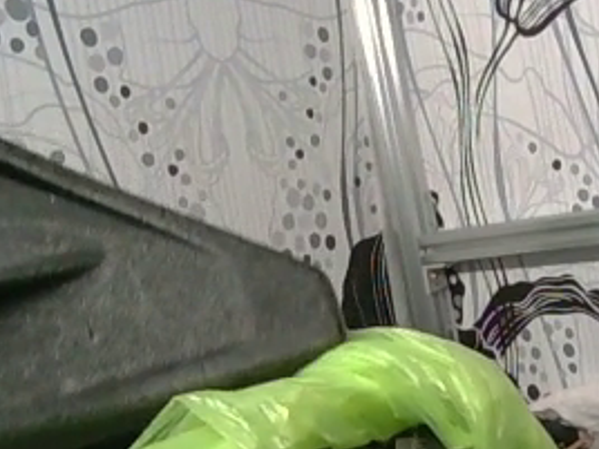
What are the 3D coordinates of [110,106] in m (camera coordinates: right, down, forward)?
(-0.154, -0.097, 0.744)

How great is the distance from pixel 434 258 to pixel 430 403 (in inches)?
31.21

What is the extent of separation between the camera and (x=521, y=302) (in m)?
0.840

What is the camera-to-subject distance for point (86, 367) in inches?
5.03

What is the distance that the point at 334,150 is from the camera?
89.3 cm

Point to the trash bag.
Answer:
[343,407]

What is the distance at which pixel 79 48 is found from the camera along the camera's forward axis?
28.76 inches

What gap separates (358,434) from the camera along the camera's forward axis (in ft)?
0.354

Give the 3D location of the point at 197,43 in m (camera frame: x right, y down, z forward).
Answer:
(-0.089, -0.160, 0.800)

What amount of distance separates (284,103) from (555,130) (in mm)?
259

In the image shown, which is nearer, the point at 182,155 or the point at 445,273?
the point at 182,155

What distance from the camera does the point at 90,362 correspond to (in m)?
0.128

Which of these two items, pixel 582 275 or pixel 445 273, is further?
pixel 445 273

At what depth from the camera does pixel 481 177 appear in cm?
85.4

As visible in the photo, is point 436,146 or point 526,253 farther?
point 436,146

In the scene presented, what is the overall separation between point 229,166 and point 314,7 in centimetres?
19.8

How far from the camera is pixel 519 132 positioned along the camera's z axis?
2.656 feet

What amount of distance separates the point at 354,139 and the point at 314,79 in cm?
7.7
